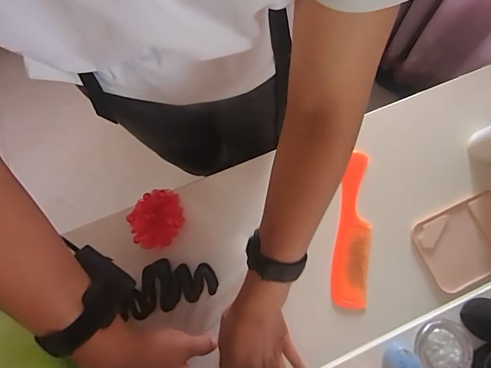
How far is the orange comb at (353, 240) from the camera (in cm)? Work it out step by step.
Edges: (359, 150), (346, 310)
Real size ≈ 22.9 cm
Apparent size = √((359 - 346)² + (310 - 150)²) = 161 px
Focal length ≈ 350 px
Depth = focal length · real size / apparent size = 350 · 22.9 / 161 = 49.8 cm
